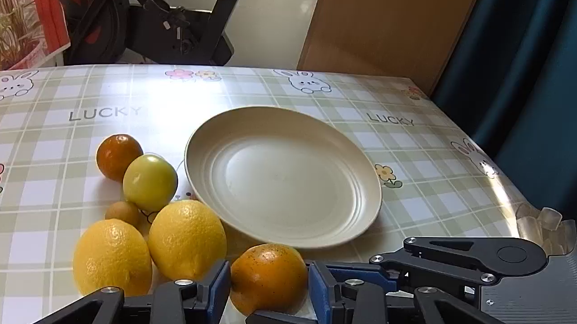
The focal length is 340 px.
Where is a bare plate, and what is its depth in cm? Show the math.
Pixel: (284, 181)
Endpoints: (185, 159), (381, 195)
Apparent size = sqrt((381 - 185)^2 + (195 - 159)^2) = 199 px
Actual size ≈ 18.8 cm
Distance from the camera = focal length * actual size / apparent size = 340 * 18.8 / 199 = 32.1 cm
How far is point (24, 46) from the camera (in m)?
0.778
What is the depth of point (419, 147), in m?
0.445
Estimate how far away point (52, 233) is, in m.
0.232
